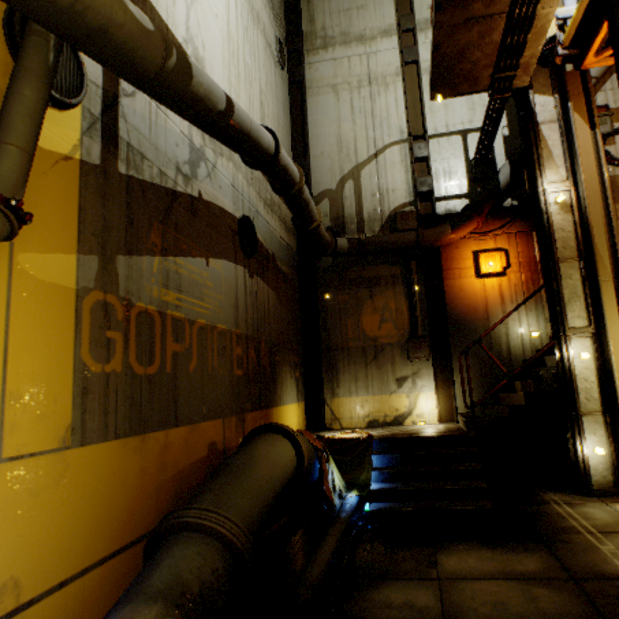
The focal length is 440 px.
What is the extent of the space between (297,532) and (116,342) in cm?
457

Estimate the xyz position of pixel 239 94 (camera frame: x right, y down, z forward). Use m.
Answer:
(-1.36, -4.29, 8.91)

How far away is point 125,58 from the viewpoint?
10.9 ft

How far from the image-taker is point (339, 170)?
497 inches

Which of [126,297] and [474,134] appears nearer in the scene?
[126,297]

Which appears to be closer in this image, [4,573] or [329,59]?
[4,573]

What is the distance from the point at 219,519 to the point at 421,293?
888cm

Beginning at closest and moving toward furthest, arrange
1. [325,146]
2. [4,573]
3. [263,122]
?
[4,573]
[263,122]
[325,146]

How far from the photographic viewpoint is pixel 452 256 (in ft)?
37.6

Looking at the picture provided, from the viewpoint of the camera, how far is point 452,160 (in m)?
11.9

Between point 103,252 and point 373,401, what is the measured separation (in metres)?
8.36

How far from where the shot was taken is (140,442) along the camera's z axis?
4.79 meters

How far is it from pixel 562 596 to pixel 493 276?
809 centimetres

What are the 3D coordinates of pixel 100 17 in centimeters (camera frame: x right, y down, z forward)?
(-132, -187, 292)

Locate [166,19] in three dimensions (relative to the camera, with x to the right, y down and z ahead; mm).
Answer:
(-1955, -4001, 6251)

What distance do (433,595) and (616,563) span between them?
234 cm

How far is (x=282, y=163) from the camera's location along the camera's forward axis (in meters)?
6.97

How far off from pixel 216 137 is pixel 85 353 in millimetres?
2770

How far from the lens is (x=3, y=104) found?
326 centimetres

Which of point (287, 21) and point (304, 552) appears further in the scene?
point (287, 21)

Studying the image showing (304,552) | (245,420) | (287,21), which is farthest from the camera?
(287,21)

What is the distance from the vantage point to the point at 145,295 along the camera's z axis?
5.15 m

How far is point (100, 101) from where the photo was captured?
472 centimetres
